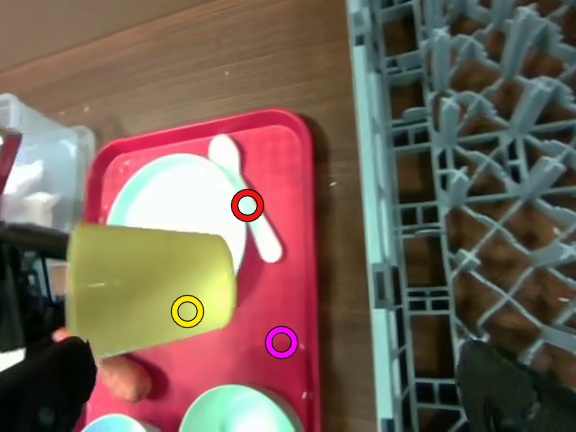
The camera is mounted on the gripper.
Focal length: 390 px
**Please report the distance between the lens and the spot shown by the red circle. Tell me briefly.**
Maybe 39.8 centimeters.

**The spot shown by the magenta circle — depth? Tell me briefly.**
Maybe 37.0 centimeters.

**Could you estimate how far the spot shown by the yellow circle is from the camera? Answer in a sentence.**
That's 21.3 centimeters.

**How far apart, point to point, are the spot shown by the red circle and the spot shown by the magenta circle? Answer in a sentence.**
They're about 13.8 centimeters apart.

